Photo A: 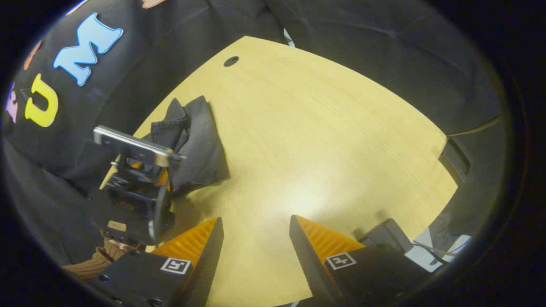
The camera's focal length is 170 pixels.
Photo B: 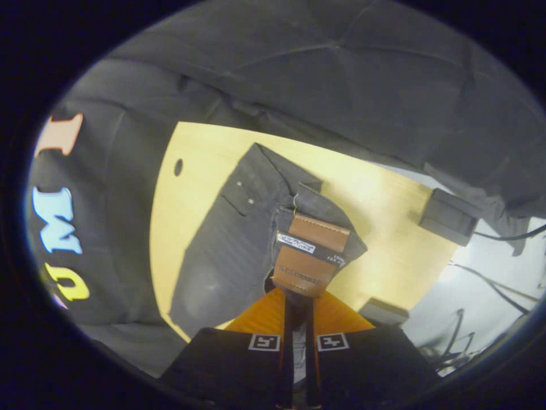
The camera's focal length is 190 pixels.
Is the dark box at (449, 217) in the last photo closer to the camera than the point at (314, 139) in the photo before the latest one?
Yes
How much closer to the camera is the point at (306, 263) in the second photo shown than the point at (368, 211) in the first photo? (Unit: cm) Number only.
7.6
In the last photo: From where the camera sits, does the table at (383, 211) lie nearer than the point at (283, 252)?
No
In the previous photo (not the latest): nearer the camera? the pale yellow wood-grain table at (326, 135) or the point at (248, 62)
pale yellow wood-grain table at (326, 135)
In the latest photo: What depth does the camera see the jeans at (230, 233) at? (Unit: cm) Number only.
26.4
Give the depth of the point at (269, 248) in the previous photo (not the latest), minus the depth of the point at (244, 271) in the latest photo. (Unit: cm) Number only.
-4.0
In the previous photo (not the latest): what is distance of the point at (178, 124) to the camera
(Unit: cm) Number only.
34.3
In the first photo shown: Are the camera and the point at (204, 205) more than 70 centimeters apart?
No
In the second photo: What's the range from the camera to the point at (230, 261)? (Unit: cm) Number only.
26.6
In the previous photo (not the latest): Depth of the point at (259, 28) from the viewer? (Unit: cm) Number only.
58.4
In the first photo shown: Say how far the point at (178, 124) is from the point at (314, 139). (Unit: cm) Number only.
30.3
